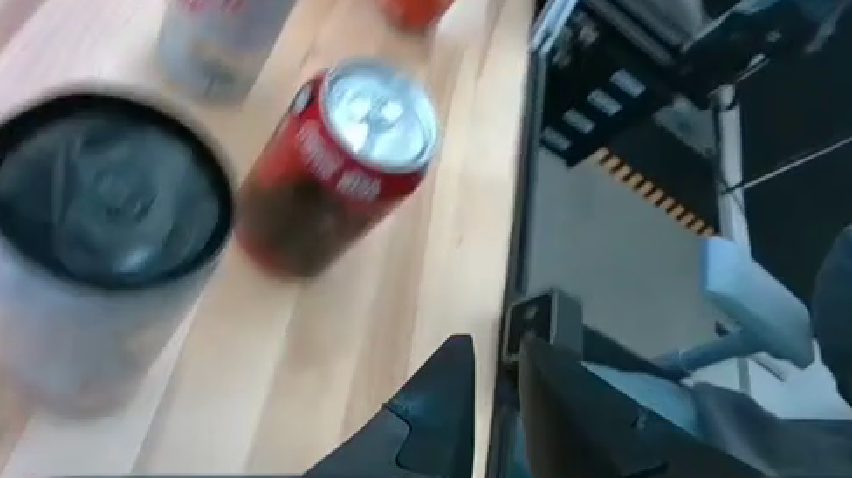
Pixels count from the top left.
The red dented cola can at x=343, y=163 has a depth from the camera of 0.227 m.
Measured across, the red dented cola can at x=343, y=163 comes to 0.061 m.
